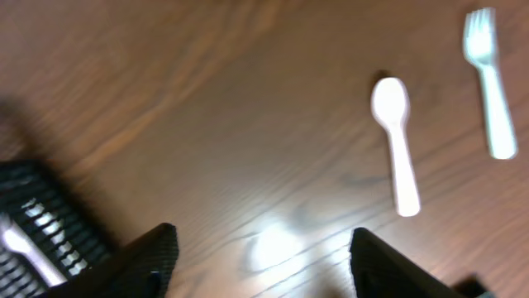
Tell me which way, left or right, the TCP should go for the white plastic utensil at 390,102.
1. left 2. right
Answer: 2
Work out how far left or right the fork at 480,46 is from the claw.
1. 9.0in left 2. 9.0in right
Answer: 2
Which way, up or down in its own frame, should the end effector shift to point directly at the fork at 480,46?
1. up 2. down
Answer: 1
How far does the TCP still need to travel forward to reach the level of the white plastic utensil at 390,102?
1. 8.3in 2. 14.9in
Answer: 1
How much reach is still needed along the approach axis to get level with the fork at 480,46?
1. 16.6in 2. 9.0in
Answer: 2
